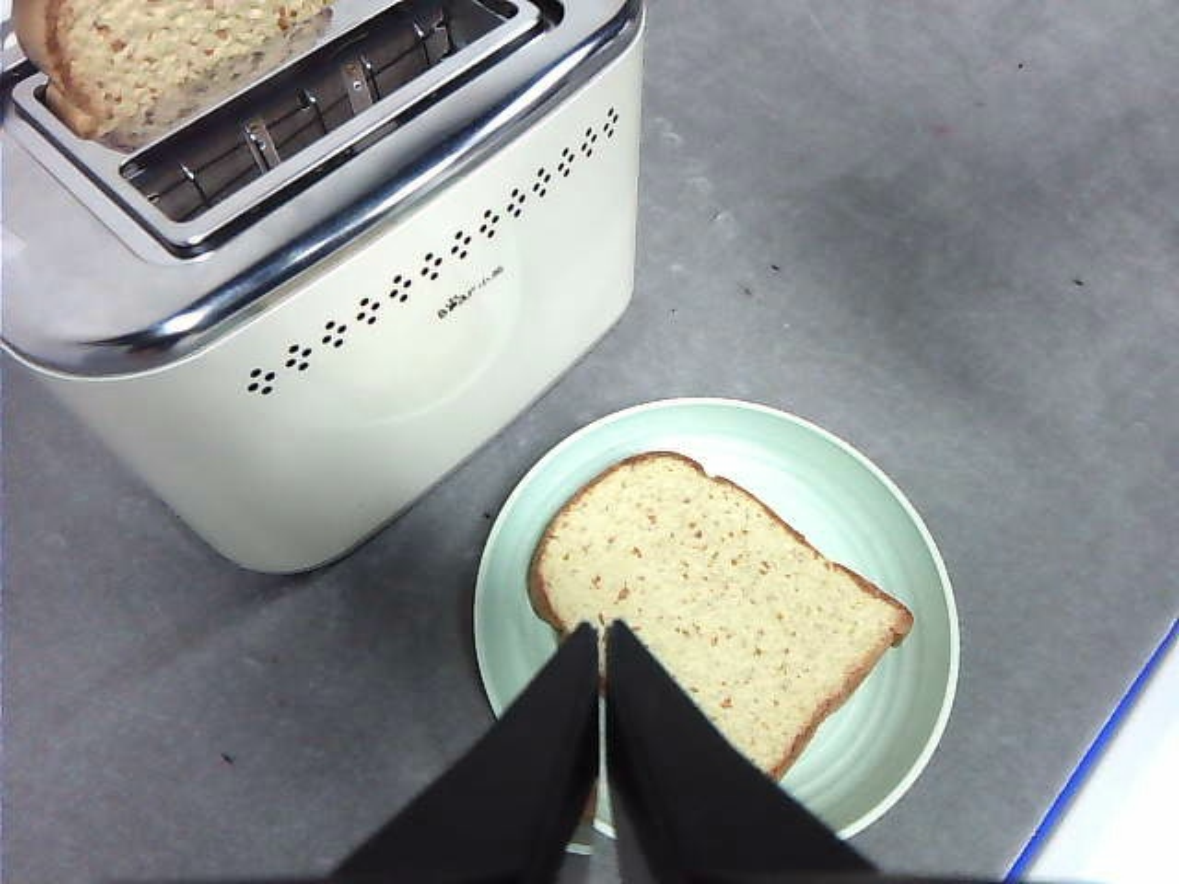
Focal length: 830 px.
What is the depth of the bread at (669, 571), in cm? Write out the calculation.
Actual size ≈ 14.1 cm
Edge pixels: (568, 502), (849, 695)
Size in the image = √((849 − 568)² + (695 − 502)²) = 341 px
Distance = focal length × actual size / size in the image = 830 × 14.1 / 341 = 34.3 cm
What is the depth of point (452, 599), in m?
0.383
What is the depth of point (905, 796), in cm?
34.1
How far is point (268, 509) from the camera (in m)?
0.316
